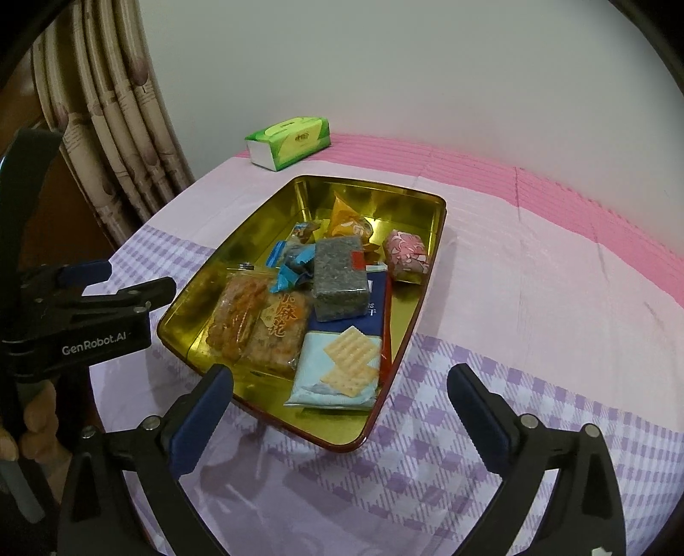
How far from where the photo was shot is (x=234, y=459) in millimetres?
148

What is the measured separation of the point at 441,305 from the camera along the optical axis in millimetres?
214

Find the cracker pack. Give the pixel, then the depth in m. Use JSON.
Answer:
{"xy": [338, 368], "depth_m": 0.161}

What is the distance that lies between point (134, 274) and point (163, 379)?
0.201 metres

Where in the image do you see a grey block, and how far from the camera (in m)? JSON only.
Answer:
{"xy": [340, 278], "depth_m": 0.173}

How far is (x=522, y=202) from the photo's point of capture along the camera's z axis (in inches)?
11.83

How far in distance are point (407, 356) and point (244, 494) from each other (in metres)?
0.157

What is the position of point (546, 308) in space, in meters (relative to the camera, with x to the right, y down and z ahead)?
(0.199, 0.017, 0.196)

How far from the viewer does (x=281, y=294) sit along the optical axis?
215mm

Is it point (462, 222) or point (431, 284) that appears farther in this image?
point (462, 222)

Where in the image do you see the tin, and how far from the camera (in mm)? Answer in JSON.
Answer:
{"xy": [201, 291], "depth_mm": 208}

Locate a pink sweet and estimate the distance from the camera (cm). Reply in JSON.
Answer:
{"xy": [406, 255], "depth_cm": 21.4}

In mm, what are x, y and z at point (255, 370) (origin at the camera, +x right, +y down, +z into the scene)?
(-62, 59, 182)

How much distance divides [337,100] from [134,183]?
79.8 centimetres

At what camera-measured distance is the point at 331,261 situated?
0.602 ft

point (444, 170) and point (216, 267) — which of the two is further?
point (444, 170)

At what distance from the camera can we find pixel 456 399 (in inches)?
3.65

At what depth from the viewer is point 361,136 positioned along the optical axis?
48.1 cm

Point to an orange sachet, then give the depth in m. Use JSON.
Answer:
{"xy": [346, 218], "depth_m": 0.236}

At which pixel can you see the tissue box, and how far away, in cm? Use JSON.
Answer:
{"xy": [291, 143], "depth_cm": 39.8}

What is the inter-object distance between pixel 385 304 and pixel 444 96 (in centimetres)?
40.9

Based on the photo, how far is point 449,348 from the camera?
18.9cm

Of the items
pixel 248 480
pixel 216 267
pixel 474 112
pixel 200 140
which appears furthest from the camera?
pixel 200 140
